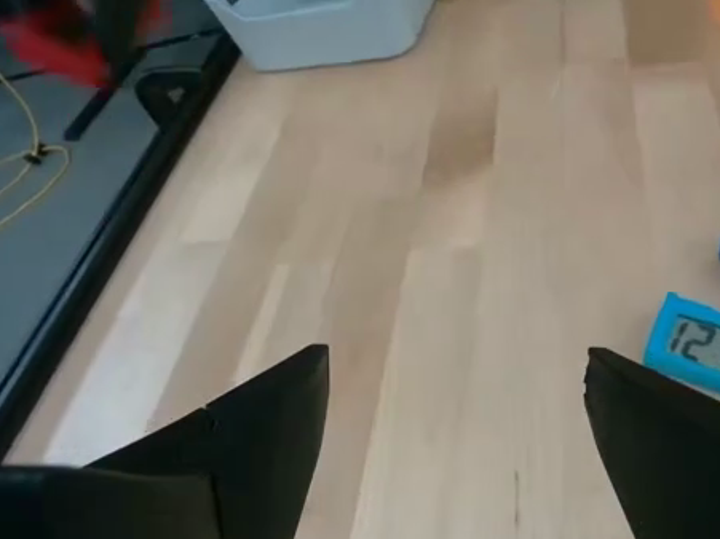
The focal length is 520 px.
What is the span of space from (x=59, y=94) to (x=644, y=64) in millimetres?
3293

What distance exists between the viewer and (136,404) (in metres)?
0.329

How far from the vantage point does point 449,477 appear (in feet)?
0.770

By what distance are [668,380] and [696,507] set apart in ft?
0.075

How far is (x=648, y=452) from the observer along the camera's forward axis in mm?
77

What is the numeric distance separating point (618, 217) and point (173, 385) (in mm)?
285

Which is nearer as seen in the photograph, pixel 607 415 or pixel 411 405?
pixel 607 415

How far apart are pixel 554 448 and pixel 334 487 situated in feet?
0.350

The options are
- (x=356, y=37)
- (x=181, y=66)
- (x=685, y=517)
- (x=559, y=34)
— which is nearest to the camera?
(x=685, y=517)

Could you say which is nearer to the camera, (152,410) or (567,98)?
(152,410)

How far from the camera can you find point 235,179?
43.8 cm

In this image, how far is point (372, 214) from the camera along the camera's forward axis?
357 millimetres

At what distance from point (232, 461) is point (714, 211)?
0.296m

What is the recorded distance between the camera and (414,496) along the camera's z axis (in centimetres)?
23.5

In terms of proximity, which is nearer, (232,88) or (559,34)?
(559,34)

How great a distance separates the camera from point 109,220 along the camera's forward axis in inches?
16.99

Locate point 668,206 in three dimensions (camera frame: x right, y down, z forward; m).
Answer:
(0.174, -0.036, 0.277)

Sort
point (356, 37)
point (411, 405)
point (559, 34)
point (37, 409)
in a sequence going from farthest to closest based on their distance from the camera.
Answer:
point (356, 37)
point (559, 34)
point (37, 409)
point (411, 405)

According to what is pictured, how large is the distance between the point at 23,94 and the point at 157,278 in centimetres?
346.1

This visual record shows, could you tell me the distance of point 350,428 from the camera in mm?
267

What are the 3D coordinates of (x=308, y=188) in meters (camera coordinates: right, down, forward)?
(-0.038, -0.061, 0.398)

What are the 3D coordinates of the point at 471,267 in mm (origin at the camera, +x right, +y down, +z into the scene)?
(66, -1, 301)

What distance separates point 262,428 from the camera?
7.1cm
